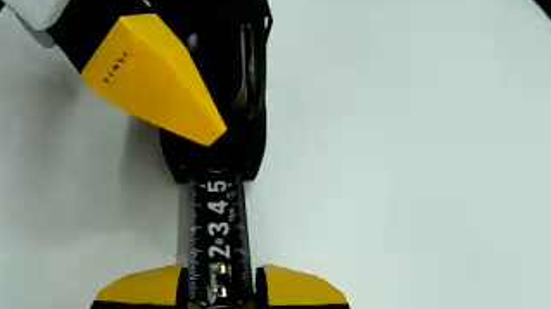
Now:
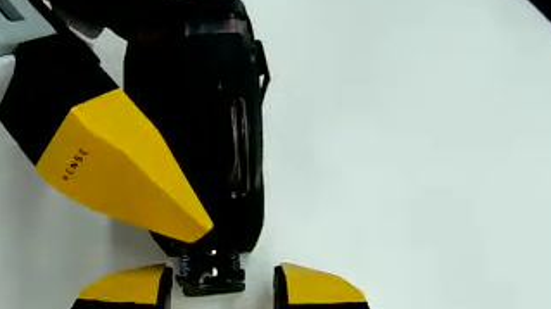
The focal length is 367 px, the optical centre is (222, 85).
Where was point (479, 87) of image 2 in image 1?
[468, 63]
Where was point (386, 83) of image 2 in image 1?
[380, 53]
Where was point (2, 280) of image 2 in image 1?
[16, 214]
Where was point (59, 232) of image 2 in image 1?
[73, 169]
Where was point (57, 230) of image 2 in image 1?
[72, 168]
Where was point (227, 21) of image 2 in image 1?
moved
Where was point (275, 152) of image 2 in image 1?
[274, 106]
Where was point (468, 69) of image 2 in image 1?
[459, 47]
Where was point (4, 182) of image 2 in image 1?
[22, 126]
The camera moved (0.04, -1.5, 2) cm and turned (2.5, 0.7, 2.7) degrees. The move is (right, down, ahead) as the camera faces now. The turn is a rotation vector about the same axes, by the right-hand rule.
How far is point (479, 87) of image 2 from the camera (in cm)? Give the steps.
Match in image 1: (468, 63)
Lens distortion: too large to triangulate
Depth ≈ 20.1 cm
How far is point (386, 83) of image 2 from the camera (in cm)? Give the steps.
Match in image 1: (380, 53)
Lens distortion: too large to triangulate
Depth ≈ 21.1 cm
